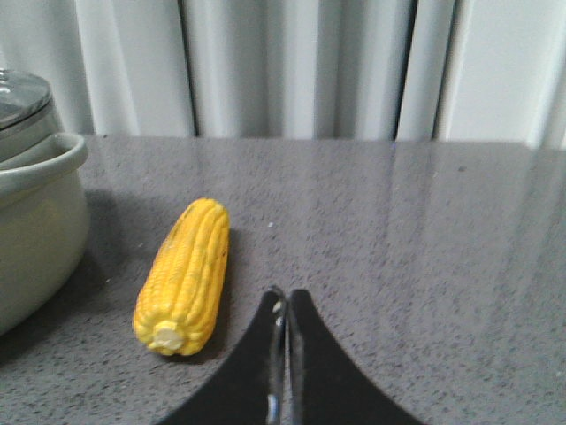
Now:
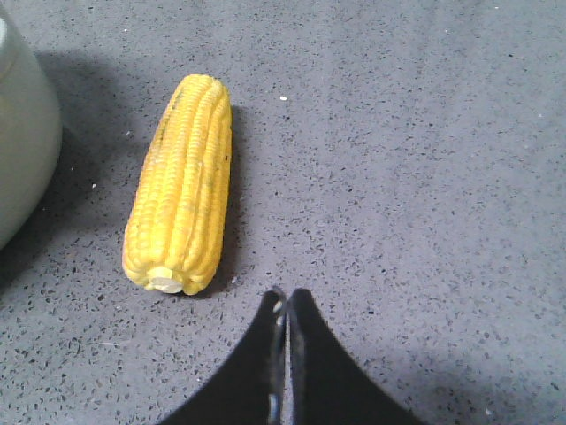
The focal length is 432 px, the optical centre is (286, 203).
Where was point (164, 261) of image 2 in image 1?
[171, 313]
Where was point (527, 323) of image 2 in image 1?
[475, 383]
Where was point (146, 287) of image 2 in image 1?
[149, 346]
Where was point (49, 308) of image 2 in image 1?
[57, 370]
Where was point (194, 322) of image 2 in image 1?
[187, 383]
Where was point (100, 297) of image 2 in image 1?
[104, 362]
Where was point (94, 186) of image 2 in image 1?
[108, 281]
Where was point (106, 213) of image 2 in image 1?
[116, 300]
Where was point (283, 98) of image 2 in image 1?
[270, 225]
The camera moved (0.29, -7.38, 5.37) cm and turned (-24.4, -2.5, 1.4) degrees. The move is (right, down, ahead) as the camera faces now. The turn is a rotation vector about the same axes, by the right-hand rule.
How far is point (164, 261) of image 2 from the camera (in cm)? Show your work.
Same point in image 1: (171, 313)
Lens distortion: small
Without the rotation = (171, 313) rotated by (24.4, 2.5, -1.4) degrees = (193, 128)
Shift in y = 128 - 261 = -133 px
Pixels from centre = 128 - 203 = -75 px
Depth = (focal length * move down - pixels from centre * move ahead) / shift = (432 * (-7.38) - (-75) * 5.37) / (-133) = (-3188.16 - (-402.75)) / (-133) = -2785.41 / (-133) = 20.9 cm
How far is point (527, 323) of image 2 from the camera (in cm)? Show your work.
Same point in image 1: (475, 383)
Lens distortion: small
Without the rotation = (475, 383) rotated by (24.4, 2.5, -1.4) degrees = (485, 187)
Shift in y = 187 - 323 = -136 px
Pixels from centre = 187 - 203 = -16 px
Depth = (focal length * move down - pixels from centre * move ahead) / shift = (432 * (-7.38) - (-16) * 5.37) / (-136) = (-3188.16 - (-85.92)) / (-136) = -3102.24 / (-136) = 22.8 cm
